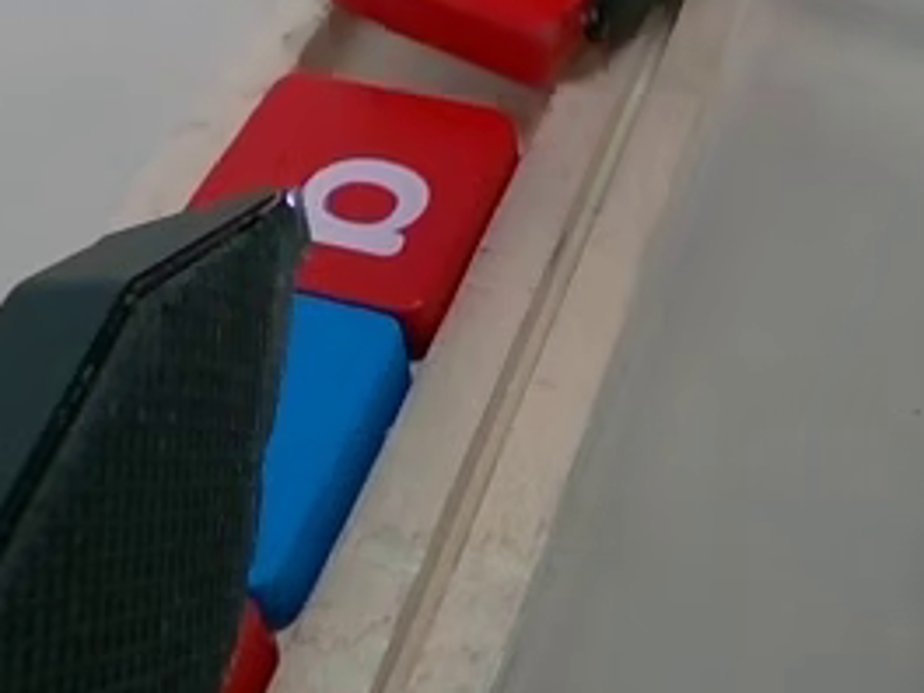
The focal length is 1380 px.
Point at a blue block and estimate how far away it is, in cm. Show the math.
Location: (341, 393)
Opposite edges: (303, 607), (357, 308)
Apparent span = sqrt((357 - 303)^2 + (607 - 308)^2) = 304 px
Actual span: about 3.0 cm
Depth = focal length * actual span / apparent span = 1380 * 3.0 / 304 = 13.6 cm
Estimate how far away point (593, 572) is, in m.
0.129
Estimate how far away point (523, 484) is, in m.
0.136
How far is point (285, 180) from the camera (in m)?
0.155
